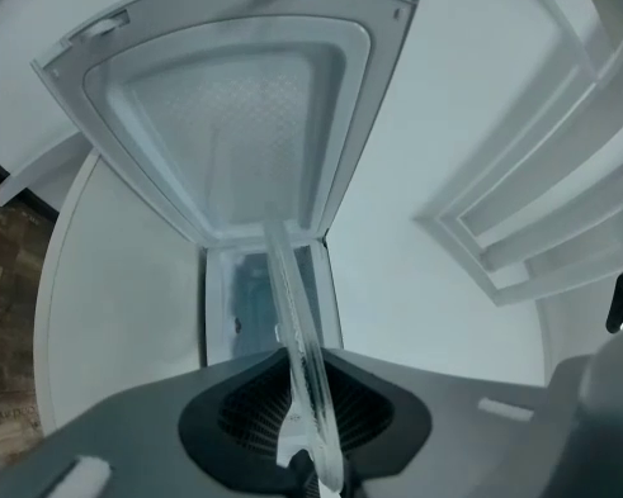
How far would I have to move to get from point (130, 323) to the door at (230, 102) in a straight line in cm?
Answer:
23.0 cm
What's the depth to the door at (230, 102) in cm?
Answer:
11.7 cm
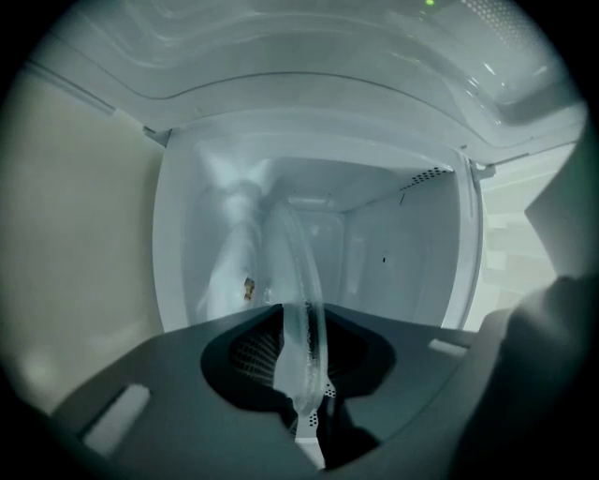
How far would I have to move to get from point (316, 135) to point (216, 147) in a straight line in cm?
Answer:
5.7 cm
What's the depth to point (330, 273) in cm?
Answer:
31.1 cm
